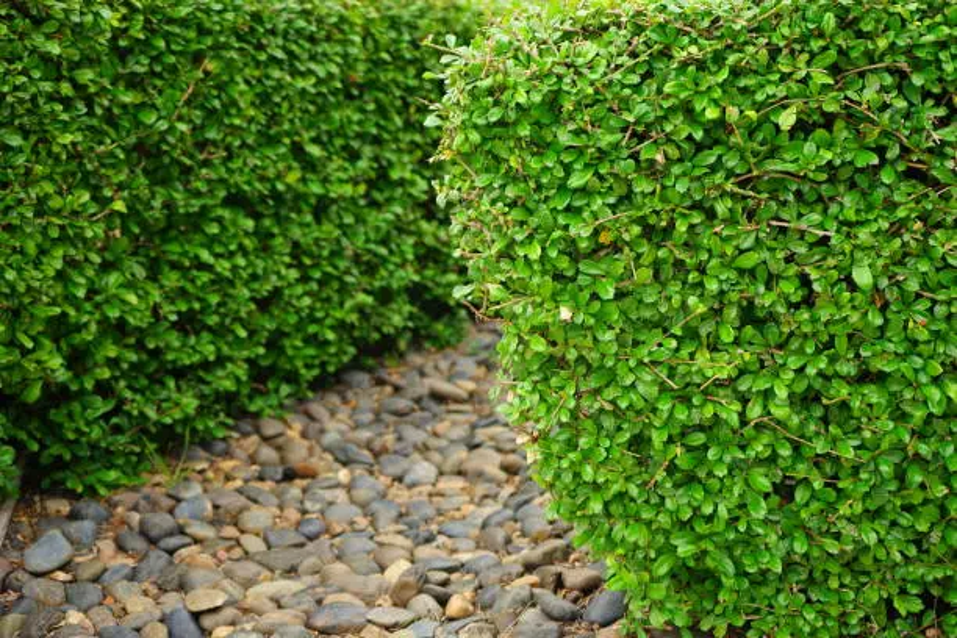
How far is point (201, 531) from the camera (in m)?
3.96
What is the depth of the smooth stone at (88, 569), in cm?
358.2
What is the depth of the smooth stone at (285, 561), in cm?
387.3
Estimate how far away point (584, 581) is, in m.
3.39
